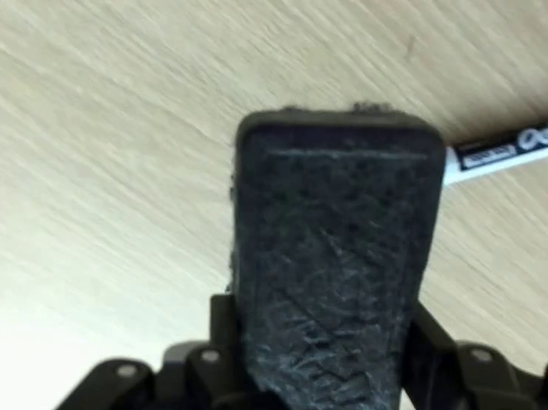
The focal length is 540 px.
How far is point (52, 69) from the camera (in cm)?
25.6
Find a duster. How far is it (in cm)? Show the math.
Location: (333, 273)
Endpoints: (230, 268), (420, 283)
Span in pixels = sqrt((420 - 230)^2 + (283 - 268)^2) = 191 px
True span ≈ 4.9 cm
Depth = focal length * true span / span in pixels = 540 * 4.9 / 191 = 13.9 cm
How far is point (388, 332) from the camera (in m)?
0.143
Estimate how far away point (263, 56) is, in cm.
24.7
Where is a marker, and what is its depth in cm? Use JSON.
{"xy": [539, 144], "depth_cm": 24.6}
